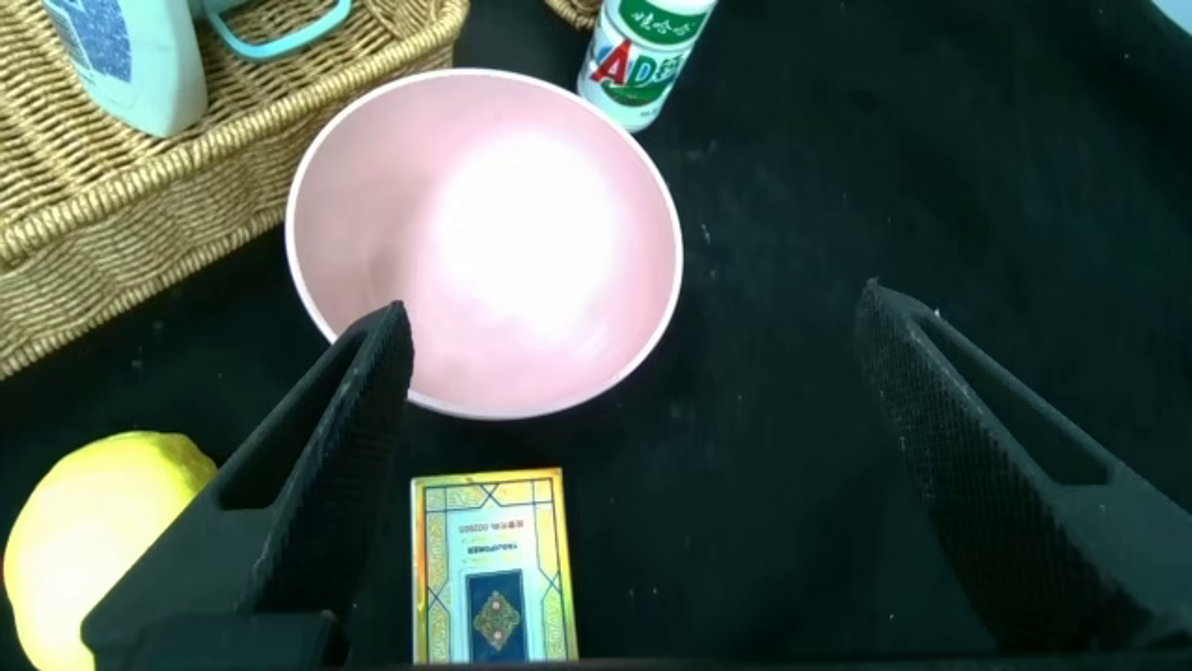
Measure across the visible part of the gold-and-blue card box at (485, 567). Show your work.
Actual size ≈ 5.9 cm
Opposite edges: (414, 571), (568, 564)
Apparent size = √((568 - 414)² + (571 - 564)²) = 154 px
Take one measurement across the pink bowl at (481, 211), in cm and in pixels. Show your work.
Actual size ≈ 14.8 cm
Opposite edges: (328, 125), (643, 357)
Apparent size = √((643 - 328)² + (357 - 125)²) = 391 px
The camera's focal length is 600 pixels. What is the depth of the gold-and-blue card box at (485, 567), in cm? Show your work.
Depth = focal length · actual size / apparent size = 600 · 5.9 / 154 = 23.0 cm
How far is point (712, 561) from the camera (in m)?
0.268
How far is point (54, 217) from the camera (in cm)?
19.4
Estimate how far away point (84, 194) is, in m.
0.198
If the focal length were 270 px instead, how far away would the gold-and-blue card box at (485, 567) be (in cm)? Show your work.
Depth = focal length · actual size / apparent size = 270 · 5.9 / 154 = 10.3 cm
